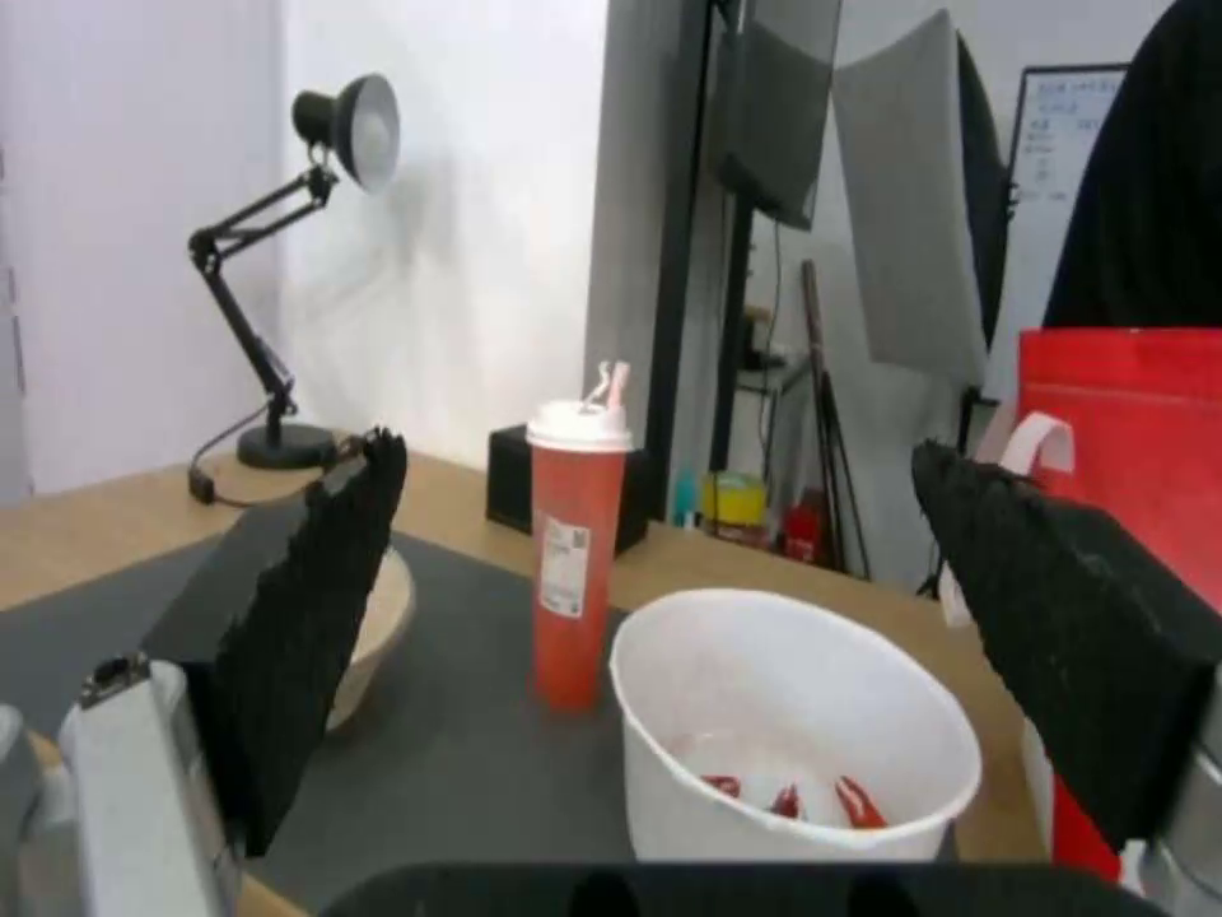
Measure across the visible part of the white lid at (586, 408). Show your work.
Physical size ≈ 7.1 cm
Opposite edges: (539, 408), (623, 408)
Size in pixels = 623 − 539 = 84 px
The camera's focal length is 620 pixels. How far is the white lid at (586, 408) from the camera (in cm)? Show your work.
Depth = focal length × physical size / size in pixels = 620 × 7.1 / 84 = 52.4 cm
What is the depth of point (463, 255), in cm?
105.4
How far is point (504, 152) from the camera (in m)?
1.000
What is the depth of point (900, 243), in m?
1.808
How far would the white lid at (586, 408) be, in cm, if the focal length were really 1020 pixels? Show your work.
Depth = focal length × physical size / size in pixels = 1020 × 7.1 / 84 = 86.2 cm
